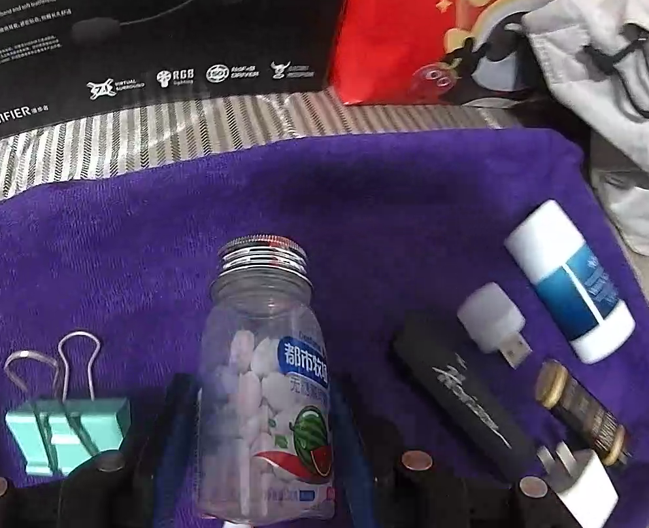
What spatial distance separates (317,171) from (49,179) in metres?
0.14

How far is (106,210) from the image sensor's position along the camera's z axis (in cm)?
12.6

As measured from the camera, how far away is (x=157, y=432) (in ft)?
0.27

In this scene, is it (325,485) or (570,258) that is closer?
(325,485)

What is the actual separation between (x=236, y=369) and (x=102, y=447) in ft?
0.19

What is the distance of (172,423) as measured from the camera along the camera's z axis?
85 mm

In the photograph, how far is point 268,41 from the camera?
0.613 feet

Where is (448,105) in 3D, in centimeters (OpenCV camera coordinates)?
(8.6, -10.5, 24.6)

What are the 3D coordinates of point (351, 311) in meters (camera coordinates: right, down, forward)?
(0.011, 0.019, 0.159)

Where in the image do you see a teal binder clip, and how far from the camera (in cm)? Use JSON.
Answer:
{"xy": [66, 437], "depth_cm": 9.8}

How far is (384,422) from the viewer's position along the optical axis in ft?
0.30

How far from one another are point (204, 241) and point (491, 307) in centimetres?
11.7

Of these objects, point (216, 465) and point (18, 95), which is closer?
point (216, 465)

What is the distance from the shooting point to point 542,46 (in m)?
0.17

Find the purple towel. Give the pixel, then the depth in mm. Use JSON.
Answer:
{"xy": [334, 201], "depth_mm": 168}

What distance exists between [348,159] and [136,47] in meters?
0.12

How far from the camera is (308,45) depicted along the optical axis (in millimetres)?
196

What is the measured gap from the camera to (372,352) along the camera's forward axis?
153 millimetres

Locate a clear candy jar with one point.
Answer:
[266, 404]

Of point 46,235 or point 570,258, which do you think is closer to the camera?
point 46,235
